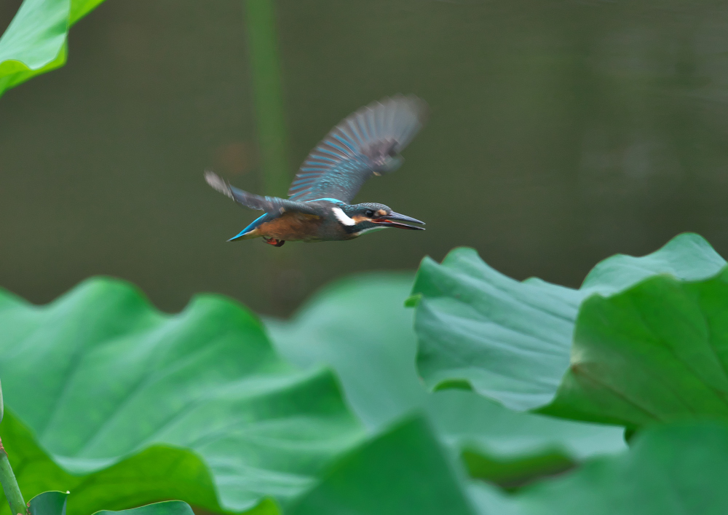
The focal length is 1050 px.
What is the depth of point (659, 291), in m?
0.765
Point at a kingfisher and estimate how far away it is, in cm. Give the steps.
Position in the image: (338, 178)
Endpoints: (228, 240), (425, 115)
Size in pixels = sqrt((425 - 228)^2 + (240 - 115)^2) = 233 px
Physical size: about 18.5 cm
Depth = focal length * physical size / size in pixels = 1050 * 18.5 / 233 = 83.4 cm
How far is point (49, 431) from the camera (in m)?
1.190
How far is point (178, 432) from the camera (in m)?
1.181
